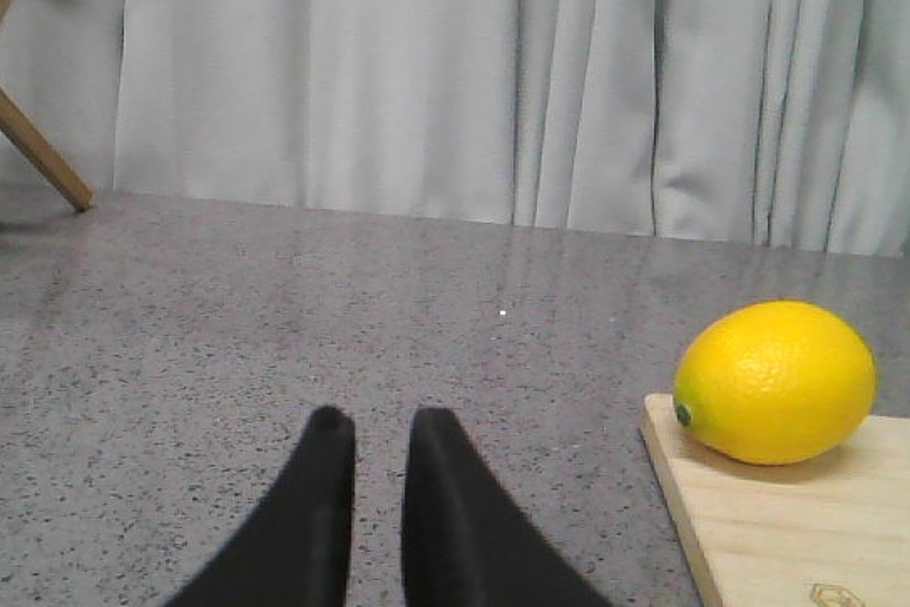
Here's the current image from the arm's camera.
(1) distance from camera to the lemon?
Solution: approximately 334 millimeters
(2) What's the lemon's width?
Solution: approximately 82 millimeters
